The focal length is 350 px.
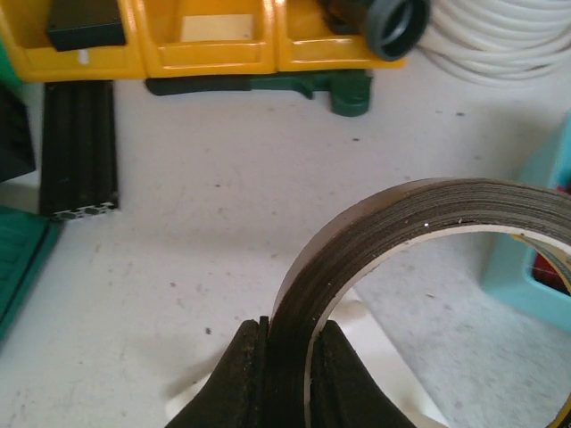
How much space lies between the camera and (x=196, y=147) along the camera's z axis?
1.067 ft

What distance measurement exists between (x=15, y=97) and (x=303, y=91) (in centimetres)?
27.6

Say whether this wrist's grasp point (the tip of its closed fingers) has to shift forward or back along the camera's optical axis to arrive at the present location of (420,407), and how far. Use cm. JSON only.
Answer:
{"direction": "forward", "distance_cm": 15.4}

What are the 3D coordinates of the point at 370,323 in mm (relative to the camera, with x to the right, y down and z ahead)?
(60, 79, 261)

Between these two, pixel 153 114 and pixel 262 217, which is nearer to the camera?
pixel 262 217

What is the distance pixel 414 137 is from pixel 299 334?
29.2cm

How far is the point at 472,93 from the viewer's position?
0.34m

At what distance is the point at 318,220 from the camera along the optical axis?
0.982ft

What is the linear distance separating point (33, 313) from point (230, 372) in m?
0.29

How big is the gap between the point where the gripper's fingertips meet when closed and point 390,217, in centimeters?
4.5

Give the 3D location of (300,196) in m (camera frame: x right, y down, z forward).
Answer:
(0.008, -0.019, 0.308)

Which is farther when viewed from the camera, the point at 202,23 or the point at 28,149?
the point at 202,23

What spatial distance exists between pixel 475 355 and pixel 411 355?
4.8 cm

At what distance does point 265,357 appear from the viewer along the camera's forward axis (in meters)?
0.07

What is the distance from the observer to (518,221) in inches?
2.96

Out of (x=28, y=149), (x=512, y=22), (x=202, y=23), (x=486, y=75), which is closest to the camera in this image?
(x=512, y=22)

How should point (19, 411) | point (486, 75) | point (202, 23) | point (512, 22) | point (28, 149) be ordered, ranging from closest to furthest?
1. point (19, 411)
2. point (512, 22)
3. point (28, 149)
4. point (486, 75)
5. point (202, 23)

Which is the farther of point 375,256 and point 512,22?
point 512,22

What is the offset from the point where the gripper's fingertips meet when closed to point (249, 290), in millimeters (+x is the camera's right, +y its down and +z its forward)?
(-34, 24, 184)

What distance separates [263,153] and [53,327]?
224 mm

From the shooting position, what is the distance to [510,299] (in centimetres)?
25.6

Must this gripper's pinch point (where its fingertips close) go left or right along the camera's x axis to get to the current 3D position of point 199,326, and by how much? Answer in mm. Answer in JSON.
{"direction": "left", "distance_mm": 72}

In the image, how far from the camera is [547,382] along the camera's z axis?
0.26 m

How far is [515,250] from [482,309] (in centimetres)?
6.1

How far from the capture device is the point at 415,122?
333mm

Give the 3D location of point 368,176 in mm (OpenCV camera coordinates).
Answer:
(69, -38, 314)

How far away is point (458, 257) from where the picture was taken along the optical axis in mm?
288
